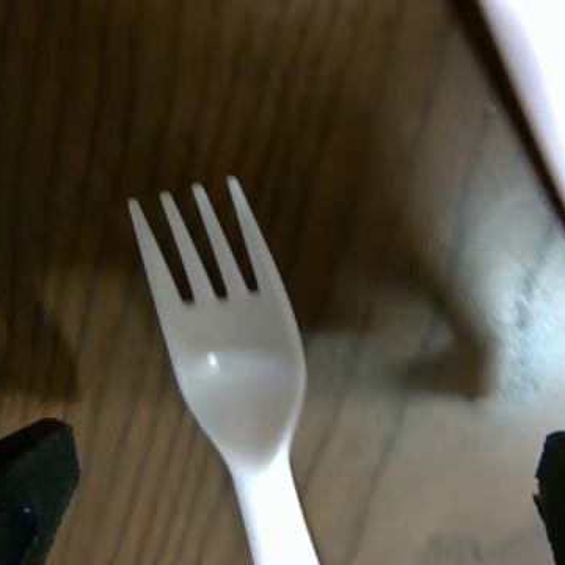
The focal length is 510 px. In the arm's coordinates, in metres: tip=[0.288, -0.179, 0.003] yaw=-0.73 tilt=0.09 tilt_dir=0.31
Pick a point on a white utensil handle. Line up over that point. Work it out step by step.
White utensil handle: pixel (267, 492)
Going straight down, the gripper lands at: (299, 419)
Gap right in the image ≈ -0.007 m
Gap up in the image ≈ -0.019 m
Image right, in the arm's axes = (cos(yaw), sin(yaw)) = (cos(-0.73), sin(-0.73)) = (0.745, -0.667)
Image up, in the arm's axes = (-sin(yaw), cos(yaw)) = (0.667, 0.745)
Move = gap right · image right + gap up · image up = -0.007 · (0.745, -0.667) + (-0.019) · (0.667, 0.745) = (-0.018, -0.009) m
Goal = tip + move = (0.288, -0.179) + (-0.018, -0.009) = (0.270, -0.188) m
Distance to move = √((-0.018)² + (-0.009)²) = 0.02012 m
Already lined up (within 0.02 m)? 0.02012 ≥ 0.02, so no
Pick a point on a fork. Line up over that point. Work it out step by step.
Fork: pixel (233, 336)
Going straight down, the gripper lands at: (299, 419)
Gap right in the image ≈ -0.013 m
Gap up in the image ≈ 0.021 m
Image right, in the arm's axes = (cos(yaw), sin(yaw)) = (cos(-0.73), sin(-0.73)) = (0.745, -0.667)
Image up, in the arm's axes = (-sin(yaw), cos(yaw)) = (0.667, 0.745)
Move = gap right · image right + gap up · image up = -0.013 · (0.745, -0.667) + 0.021 · (0.667, 0.745) = (0.004, 0.024) m
Goal = tip + move = (0.288, -0.179) + (0.004, 0.024) = (0.292, -0.155) m
Distance to move = √(0.004² + 0.024²) = 0.024 m
Already lined up (within 0.02 m)? 0.024 ≥ 0.02, so no
